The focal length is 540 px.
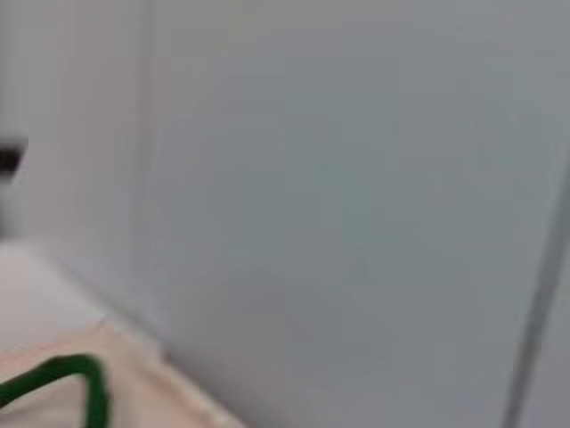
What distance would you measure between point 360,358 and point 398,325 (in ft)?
0.15

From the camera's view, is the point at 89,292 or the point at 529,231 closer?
the point at 529,231

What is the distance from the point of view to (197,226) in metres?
0.51

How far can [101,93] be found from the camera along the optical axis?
0.59 metres

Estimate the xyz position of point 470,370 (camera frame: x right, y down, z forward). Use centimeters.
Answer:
(11.1, 9.6, 33.6)

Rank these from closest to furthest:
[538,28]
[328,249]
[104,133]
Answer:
[538,28] < [328,249] < [104,133]

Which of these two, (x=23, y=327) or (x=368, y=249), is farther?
(x=23, y=327)

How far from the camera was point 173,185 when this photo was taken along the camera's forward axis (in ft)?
1.74

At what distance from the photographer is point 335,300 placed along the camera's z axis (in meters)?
0.40

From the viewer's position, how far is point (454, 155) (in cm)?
32.6

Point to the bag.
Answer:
[134,396]

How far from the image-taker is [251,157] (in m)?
0.45

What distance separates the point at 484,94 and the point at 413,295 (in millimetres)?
133

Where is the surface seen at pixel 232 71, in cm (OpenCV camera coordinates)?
(-4.8, -11.8, 44.7)

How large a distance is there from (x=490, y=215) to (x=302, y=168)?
0.15m

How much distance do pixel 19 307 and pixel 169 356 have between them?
166 millimetres

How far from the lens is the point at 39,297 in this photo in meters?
0.59

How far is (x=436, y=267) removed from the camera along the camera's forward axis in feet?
1.13
